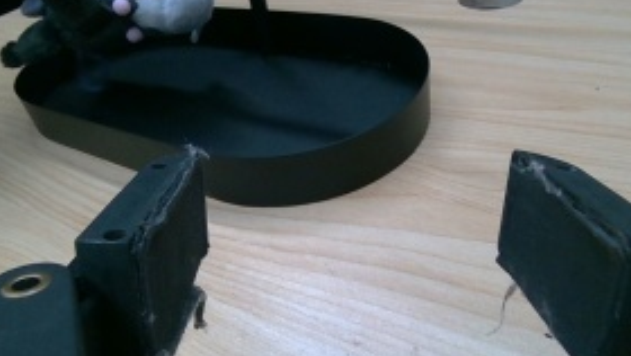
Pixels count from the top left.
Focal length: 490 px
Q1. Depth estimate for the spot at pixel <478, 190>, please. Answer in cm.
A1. 22.1

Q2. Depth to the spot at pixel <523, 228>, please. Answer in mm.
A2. 93

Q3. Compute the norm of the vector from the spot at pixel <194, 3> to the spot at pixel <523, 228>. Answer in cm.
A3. 24.7

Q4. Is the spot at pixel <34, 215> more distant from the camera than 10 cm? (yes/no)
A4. yes

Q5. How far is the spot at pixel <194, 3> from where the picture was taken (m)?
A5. 0.284

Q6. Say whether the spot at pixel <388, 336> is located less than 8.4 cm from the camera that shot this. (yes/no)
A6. no

